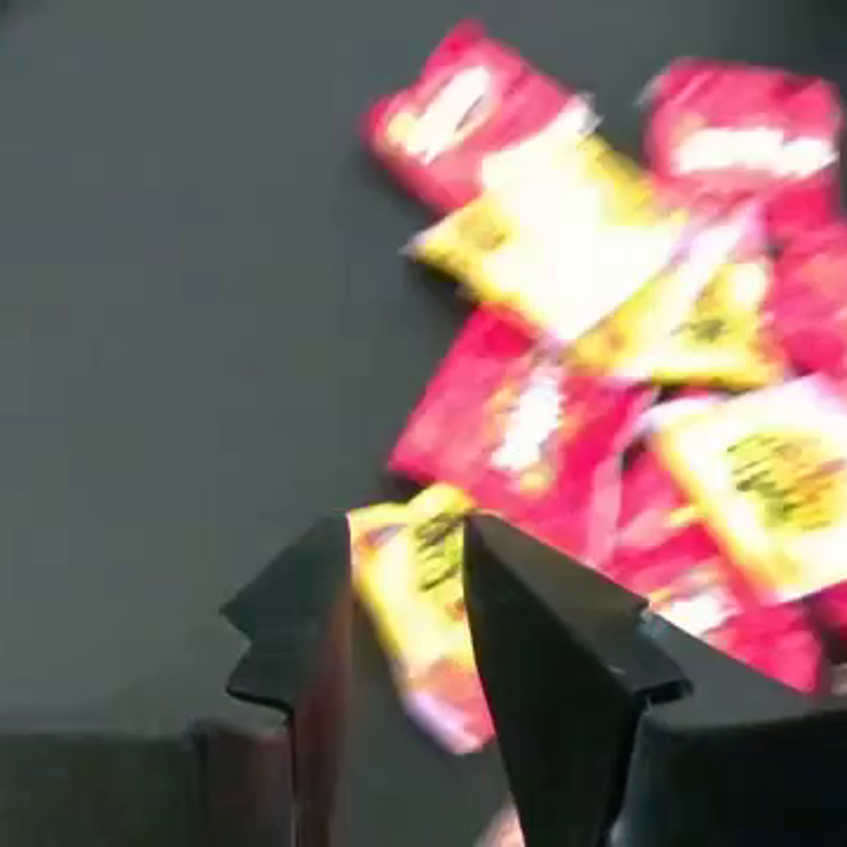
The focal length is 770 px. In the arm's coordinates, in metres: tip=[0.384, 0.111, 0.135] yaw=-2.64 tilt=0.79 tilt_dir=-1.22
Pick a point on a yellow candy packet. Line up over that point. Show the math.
Yellow candy packet: at (408, 537)
Going straight down, the gripper lands at: (308, 677)
Offset right in the picture ≈ 0.028 m
Offset up in the picture ≈ 0.039 m
Picture right, in the arm's axes = (cos(yaw), sin(yaw)) = (cos(-2.64), sin(-2.64)) = (-0.877, -0.481)
Picture up, in the arm's axes = (-sin(yaw), cos(yaw)) = (0.481, -0.877)
Move = offset right × picture right + offset up × picture up = 0.028 × (-0.877, -0.481) + 0.039 × (0.481, -0.877) = (-0.006, -0.048) m
Target = tip + move = (0.384, 0.111) + (-0.006, -0.048) = (0.378, 0.063) m
Distance to move = √((-0.006)² + (-0.048)²) = 0.048 m
Lined up already (within 0.02 m)? 0.048 ≥ 0.02, so no
